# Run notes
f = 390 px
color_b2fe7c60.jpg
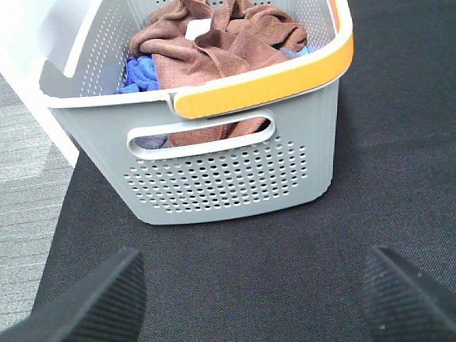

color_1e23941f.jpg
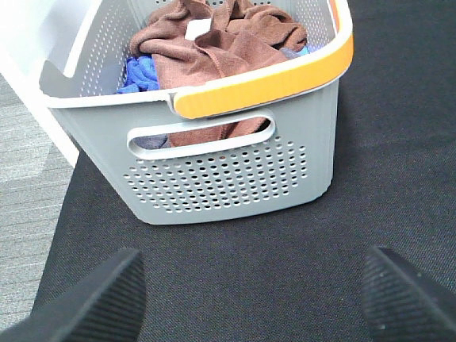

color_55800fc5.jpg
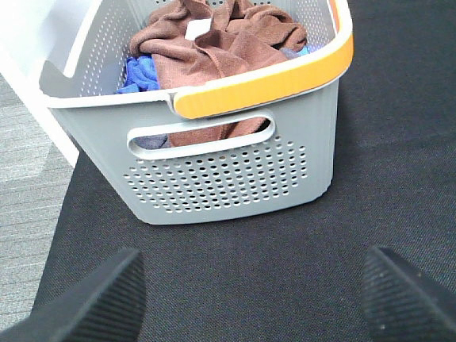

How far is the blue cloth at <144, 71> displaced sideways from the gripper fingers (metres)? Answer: 0.131 m to the left
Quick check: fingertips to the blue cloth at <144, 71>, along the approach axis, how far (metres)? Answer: 0.410 m
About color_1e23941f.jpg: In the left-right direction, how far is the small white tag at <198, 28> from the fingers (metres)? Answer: 0.061 m to the left
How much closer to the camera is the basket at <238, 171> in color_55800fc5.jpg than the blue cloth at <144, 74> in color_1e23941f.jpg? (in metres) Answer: 0.134 m
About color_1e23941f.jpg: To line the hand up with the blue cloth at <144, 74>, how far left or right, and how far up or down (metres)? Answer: 0.131 m to the left, 0.013 m up
